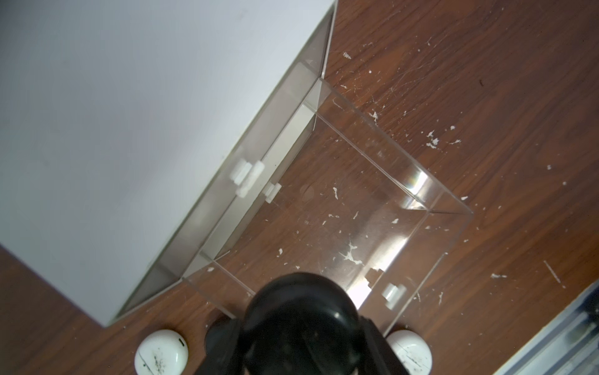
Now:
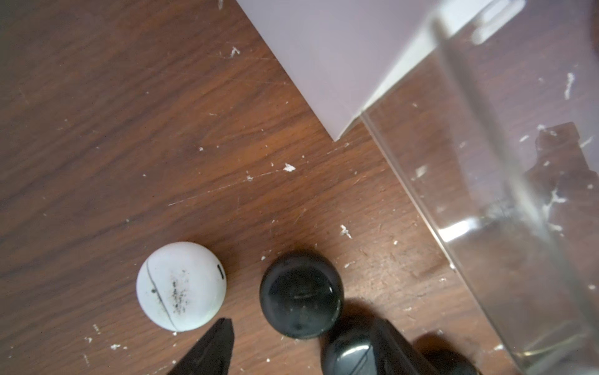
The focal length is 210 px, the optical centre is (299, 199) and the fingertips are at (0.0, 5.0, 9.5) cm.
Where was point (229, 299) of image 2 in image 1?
[190, 355]
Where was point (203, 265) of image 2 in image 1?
[169, 342]
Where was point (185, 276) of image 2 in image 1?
[160, 351]
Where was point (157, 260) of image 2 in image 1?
[143, 346]
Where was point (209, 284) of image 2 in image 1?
[174, 352]
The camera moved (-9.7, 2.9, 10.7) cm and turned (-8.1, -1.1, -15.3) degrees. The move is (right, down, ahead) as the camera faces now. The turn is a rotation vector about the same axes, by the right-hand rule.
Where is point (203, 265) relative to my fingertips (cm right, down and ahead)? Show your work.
Same point in image 1: (169, 342)
Lens distortion: small
With the camera's turn undone = (169, 342) rotated by (8.1, 1.1, 15.3) degrees = (156, 267)
Disparity in x = 156 − 203 = -47 px
Pixels from centre = 156 − 299 = -143 px
Depth = (focal length × move right − pixels from centre × move ahead) ÷ disparity = (210 × (-9.7) − (-143) × 10.7) ÷ (-47) = (-2037 − (-1530.1)) ÷ (-47) = -506.9 ÷ (-47) = 10.8 cm
Right of the camera ≈ -5.0 cm
Down from the camera ≈ 3.2 cm
From the fingertips = (right, down, depth) − fingertips = (-5.0, 3.2, 10.8) − (0.0, 5.0, 9.5) = (-5.0, -1.8, 1.3) cm
Between the fingers? no
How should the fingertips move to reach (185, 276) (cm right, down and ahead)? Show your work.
Same point in image 1: (160, 351)
Lens distortion: small
With the camera's turn undone = (160, 351) rotated by (8.1, 1.1, 15.3) degrees = (147, 272)
Disparity in x = 147 − 185 = -38 px
Pixels from centre = 147 − 299 = -152 px
Depth = (focal length × move right − pixels from centre × move ahead) ÷ disparity = (210 × (-9.7) − (-152) × 10.7) ÷ (-38) = (-2037 − (-1626.4)) ÷ (-38) = -410.6 ÷ (-38) = 10.8 cm
Right of the camera ≈ -5.8 cm
Down from the camera ≈ 3.7 cm
From the fingertips = (right, down, depth) − fingertips = (-5.8, 3.7, 10.8) − (0.0, 5.0, 9.5) = (-5.8, -1.3, 1.3) cm
Between the fingers? no
